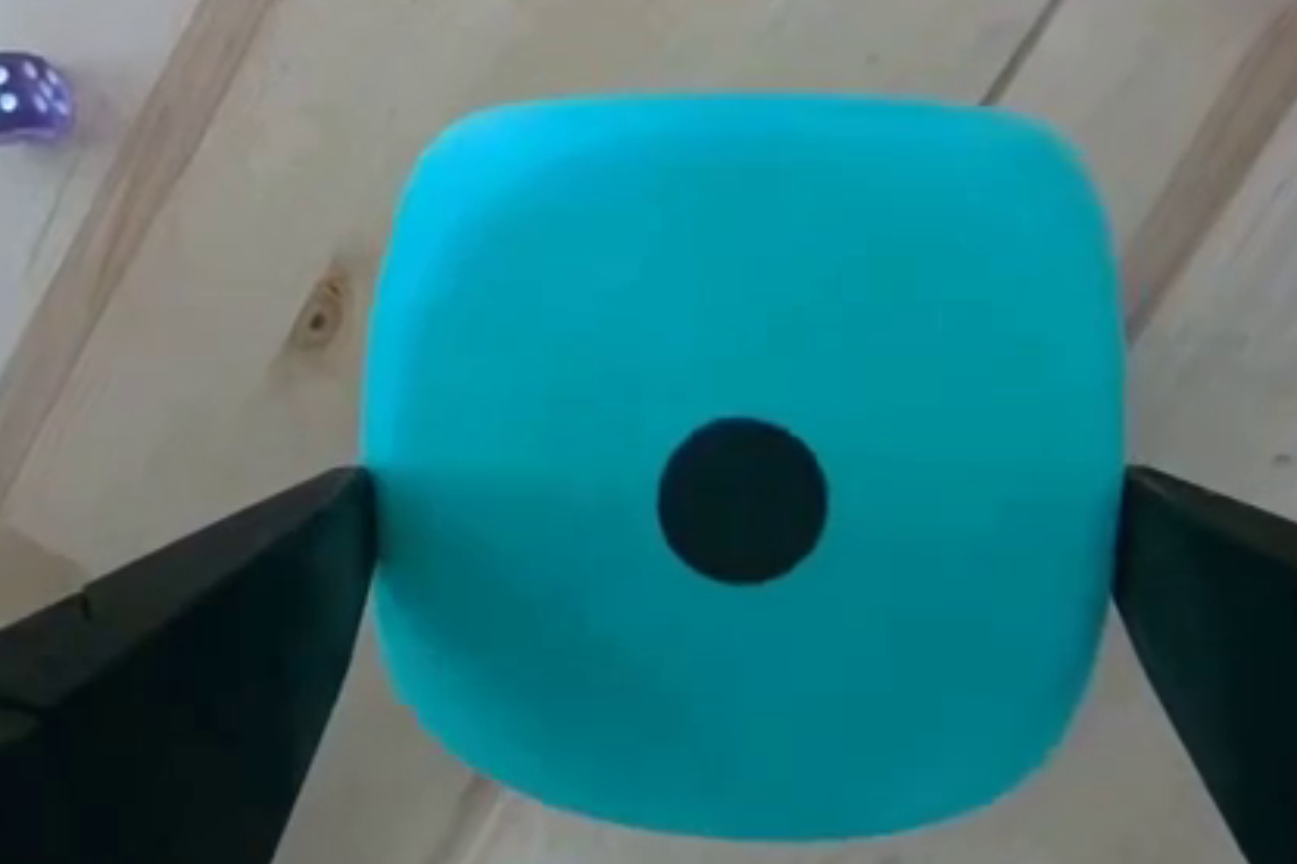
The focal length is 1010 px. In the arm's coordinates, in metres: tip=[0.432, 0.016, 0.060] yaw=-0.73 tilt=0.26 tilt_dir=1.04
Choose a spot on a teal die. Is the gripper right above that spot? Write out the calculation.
Teal die: pixel (743, 363)
Going straight down, the gripper lands at: (744, 503)
Gap right in the picture ≈ -0.001 m
Gap up in the picture ≈ 0.016 m
Picture right, in the arm's axes = (cos(yaw), sin(yaw)) = (cos(-0.73), sin(-0.73)) = (0.745, -0.667)
Picture up, in the arm's axes = (-sin(yaw), cos(yaw)) = (0.667, 0.745)
Move = gap right · picture right + gap up · picture up = -0.001 · (0.745, -0.667) + 0.016 · (0.667, 0.745) = (0.010, 0.013) m
New position = tip + move = (0.432, 0.016) + (0.010, 0.013) = (0.442, 0.029) m
Distance to move = √(0.010² + 0.013²) = 0.016 m
Lined up (within 0.02 m)? 0.016 < 0.02, so yes
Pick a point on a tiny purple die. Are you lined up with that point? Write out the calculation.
Tiny purple die: pixel (7, 88)
Going straight down, the gripper lands at: (744, 503)
Gap right in the picture ≈ -0.124 m
Gap up in the picture ≈ 0.054 m
Picture right, in the arm's axes = (cos(yaw), sin(yaw)) = (cos(-0.73), sin(-0.73)) = (0.745, -0.667)
Picture up, in the arm's axes = (-sin(yaw), cos(yaw)) = (0.667, 0.745)
Move = gap right · picture right + gap up · picture up = -0.124 · (0.745, -0.667) + 0.054 · (0.667, 0.745) = (-0.056, 0.123) m
New position = tip + move = (0.432, 0.016) + (-0.056, 0.123) = (0.376, 0.139) m
Distance to move = √((-0.056)² + 0.123²) = 0.135 m
Lined up (within 0.02 m)? 0.135 ≥ 0.02, so no
